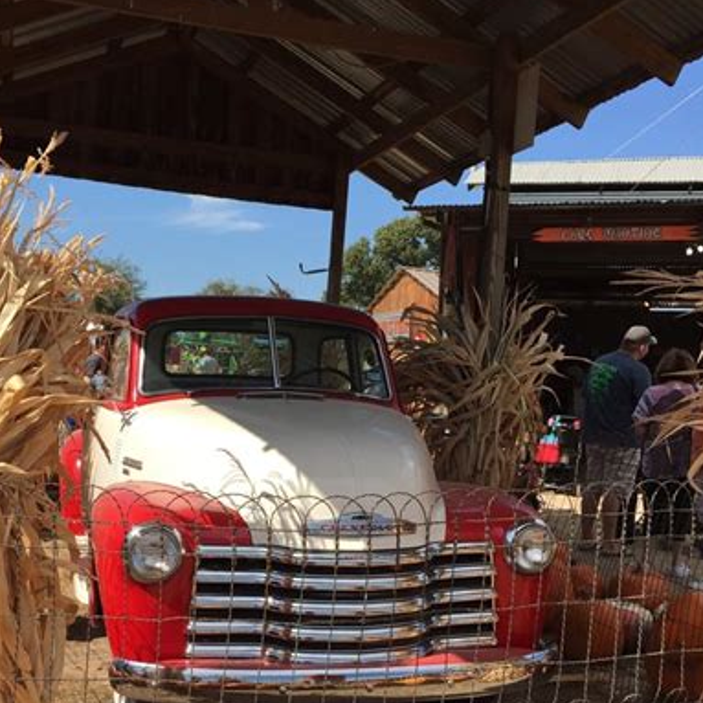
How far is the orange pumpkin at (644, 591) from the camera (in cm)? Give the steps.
Opposite edges: (611, 579), (668, 600)
Real size ~ 33.5 cm
Apparent size = sqrt((668 - 611)**2 + (600 - 579)**2) = 61 px
Focal length ~ 1010 px
Distance from the camera = focal length * real size / apparent size = 1010 * 33.5 / 61 = 554.7 cm
